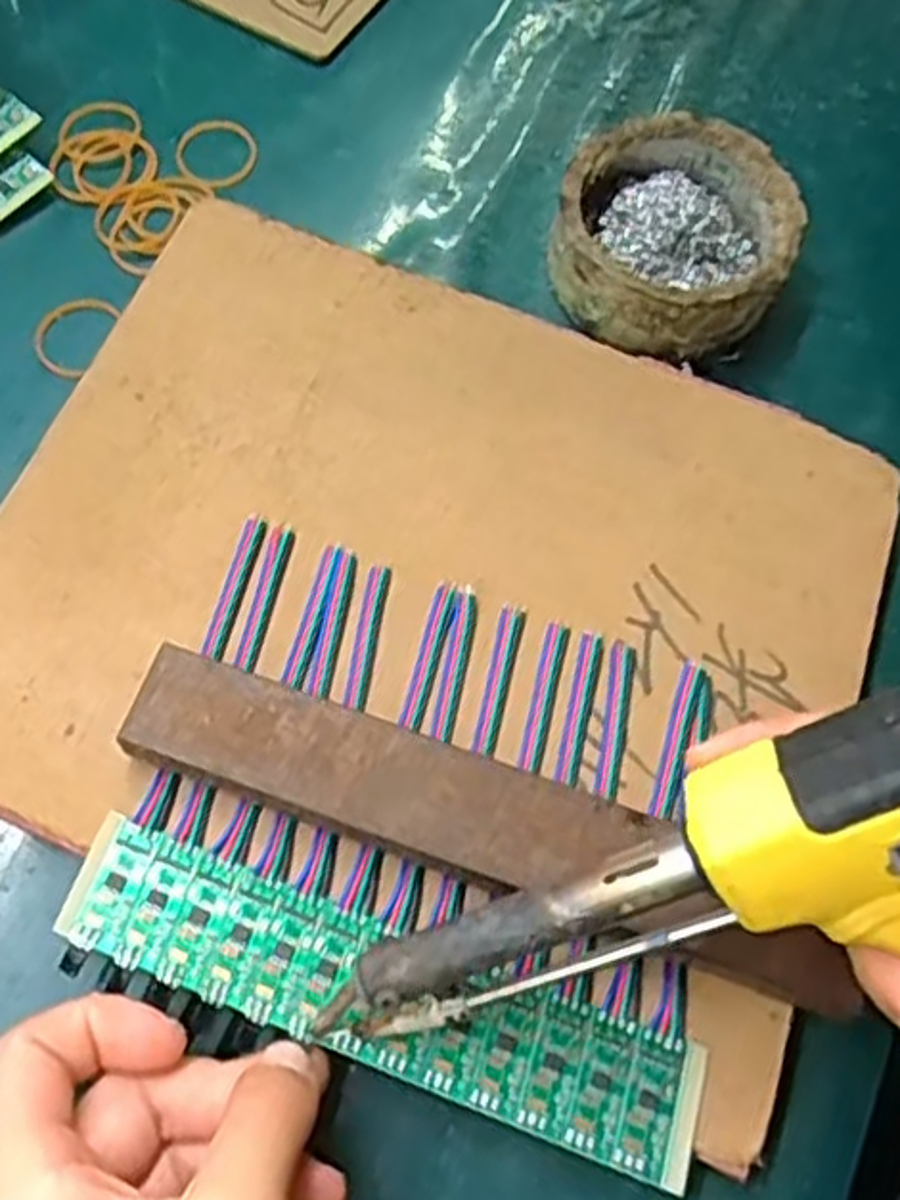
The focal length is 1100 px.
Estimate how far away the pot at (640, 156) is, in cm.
39.5
